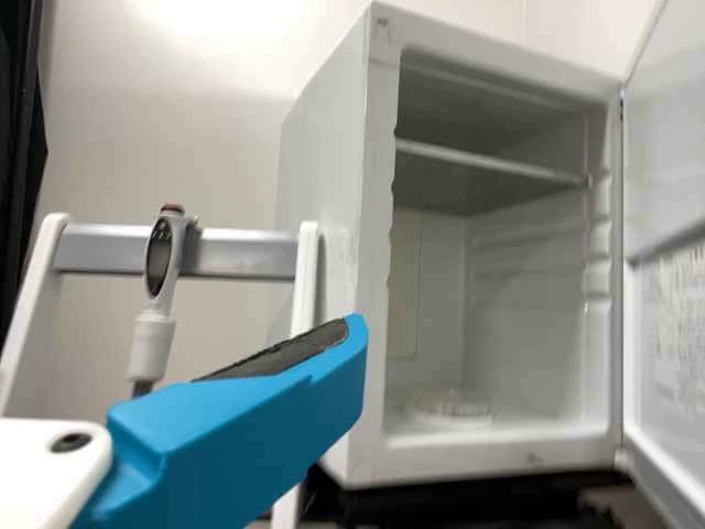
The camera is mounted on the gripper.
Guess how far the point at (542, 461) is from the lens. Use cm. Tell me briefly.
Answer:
In this image, the depth of the point at (542, 461) is roughly 45.8 cm.
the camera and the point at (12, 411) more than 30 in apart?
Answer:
No.
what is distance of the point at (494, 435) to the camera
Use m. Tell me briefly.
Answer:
Relative to the camera, the point at (494, 435) sits at a depth of 0.448 m.
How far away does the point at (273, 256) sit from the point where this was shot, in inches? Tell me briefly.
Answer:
The estimated depth of the point at (273, 256) from the camera is 18.4 in.
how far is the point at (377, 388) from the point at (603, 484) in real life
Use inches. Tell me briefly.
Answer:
Straight-line distance, the point at (603, 484) to the point at (377, 388): 9.6 in.
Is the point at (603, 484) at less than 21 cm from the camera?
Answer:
No.
